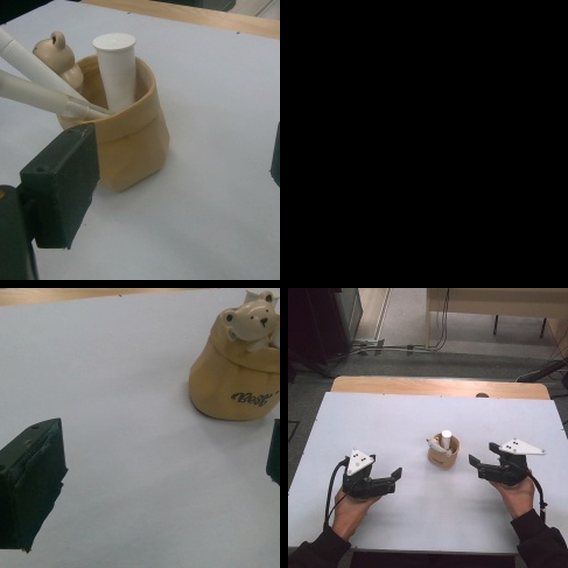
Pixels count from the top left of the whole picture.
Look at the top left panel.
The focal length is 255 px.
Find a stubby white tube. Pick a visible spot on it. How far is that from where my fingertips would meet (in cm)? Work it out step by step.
Where the fingertips would meet: pixel (187, 154), depth: about 11.2 cm
Stubby white tube: pixel (116, 64), depth: about 16.0 cm
Ahead = object depth - fingertip depth = 16.0 - 11.2 = 4.8 cm
Right of the fingertips: about -4.1 cm
Down from the fingertips: about -5.4 cm
Distance = sqrt(ahead^2 + right^2 + down^2) = sqrt(4.8^2 + (-4.1)^2 + (-5.4)^2) = 8.3 cm
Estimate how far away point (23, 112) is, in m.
0.277
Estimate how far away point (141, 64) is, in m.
0.177
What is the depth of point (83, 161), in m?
0.084
